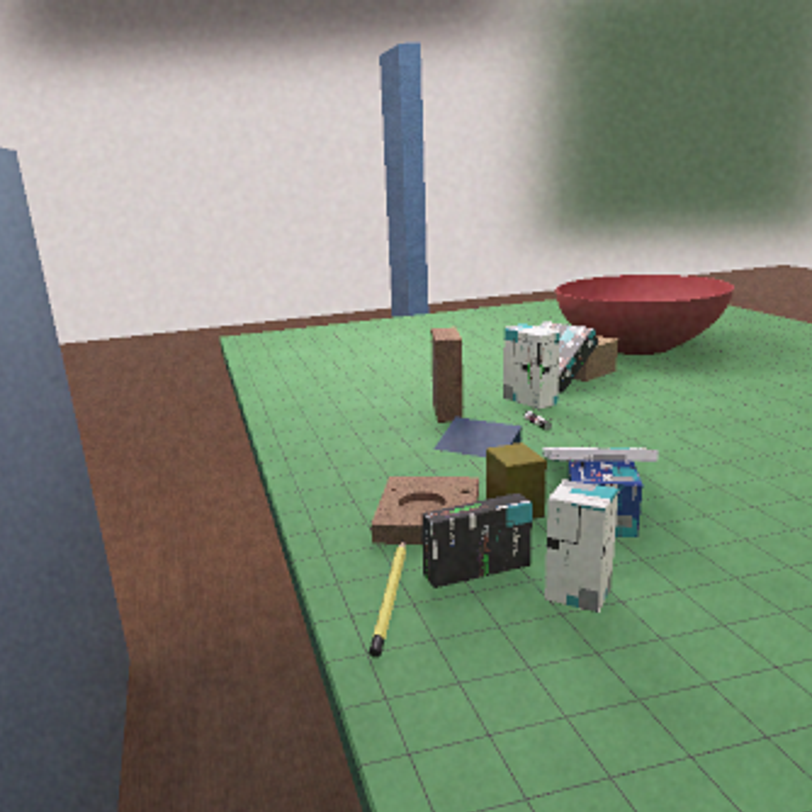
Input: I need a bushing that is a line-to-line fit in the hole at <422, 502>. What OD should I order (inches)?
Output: 1.6 inches.
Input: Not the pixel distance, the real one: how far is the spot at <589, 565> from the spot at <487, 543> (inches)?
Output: 3.0 inches.
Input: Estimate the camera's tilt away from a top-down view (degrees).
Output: 72 deg.
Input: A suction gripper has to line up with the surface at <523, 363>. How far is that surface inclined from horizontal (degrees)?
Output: 90 deg.
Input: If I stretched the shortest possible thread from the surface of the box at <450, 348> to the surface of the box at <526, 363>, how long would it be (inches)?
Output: 2.4 inches.
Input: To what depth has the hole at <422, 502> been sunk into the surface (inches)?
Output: 0.3 inches.
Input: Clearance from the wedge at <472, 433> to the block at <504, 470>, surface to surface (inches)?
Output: 3.5 inches.
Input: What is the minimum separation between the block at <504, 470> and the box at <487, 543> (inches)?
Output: 2.0 inches.
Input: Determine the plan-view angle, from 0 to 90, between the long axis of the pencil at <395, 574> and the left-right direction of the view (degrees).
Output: 83 deg.
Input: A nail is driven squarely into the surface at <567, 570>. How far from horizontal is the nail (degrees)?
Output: 0 deg.
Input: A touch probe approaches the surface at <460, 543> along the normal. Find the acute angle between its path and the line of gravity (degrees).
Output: 90 deg.
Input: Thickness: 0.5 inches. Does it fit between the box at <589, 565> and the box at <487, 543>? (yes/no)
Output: Yes.
